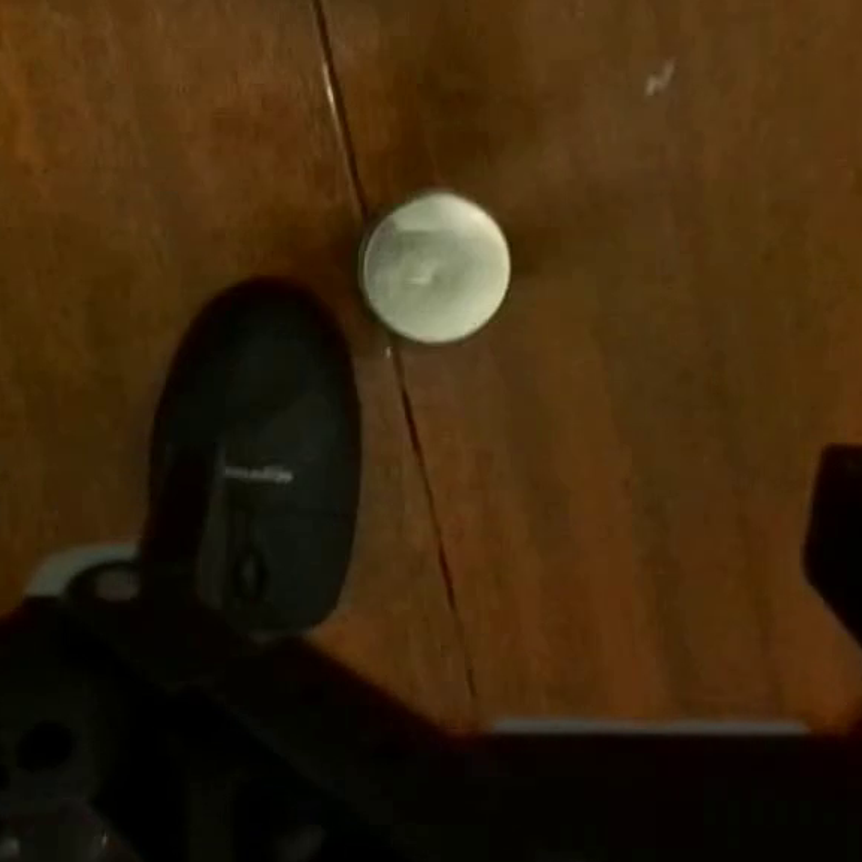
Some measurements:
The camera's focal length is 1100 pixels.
Measured across, the lid located at 436,268 comes to 4.3 centimetres.
The camera is separated from the lid located at 436,268 by 31.0 centimetres.
The estimated depth of the black mouse located at 274,419 from the camera is 30.1 centimetres.
The vector from the black mouse located at 274,419 to the lid located at 436,268 has a length of 6.3 centimetres.
